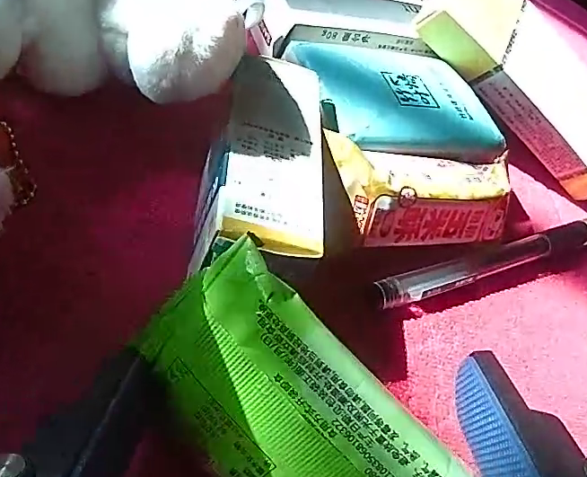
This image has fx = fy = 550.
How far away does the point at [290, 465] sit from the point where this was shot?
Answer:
around 0.104 metres
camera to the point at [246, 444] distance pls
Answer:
around 0.107 metres
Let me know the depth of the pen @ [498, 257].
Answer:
around 0.182 metres
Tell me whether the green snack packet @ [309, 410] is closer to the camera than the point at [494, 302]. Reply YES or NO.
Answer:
YES
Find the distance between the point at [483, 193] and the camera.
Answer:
around 0.166 metres
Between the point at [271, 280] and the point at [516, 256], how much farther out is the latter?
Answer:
around 0.079 metres
